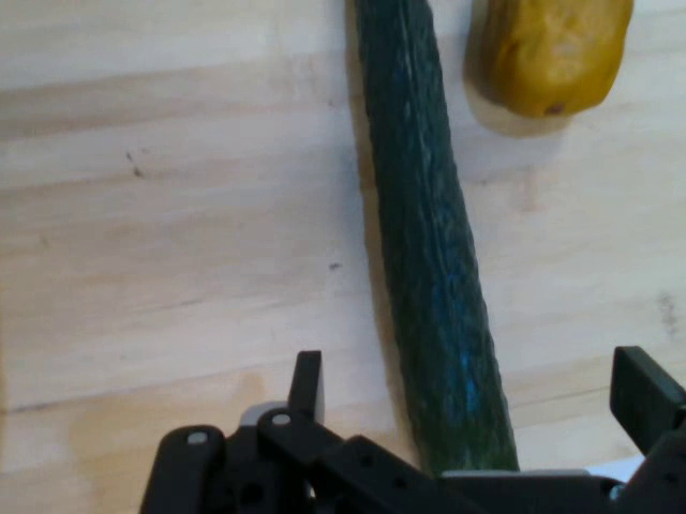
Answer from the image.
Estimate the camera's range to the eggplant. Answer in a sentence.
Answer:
The camera can't see the eggplant from here.
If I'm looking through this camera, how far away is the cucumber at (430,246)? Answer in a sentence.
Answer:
In this image, the depth of the cucumber at (430,246) is roughly 10.1 inches.
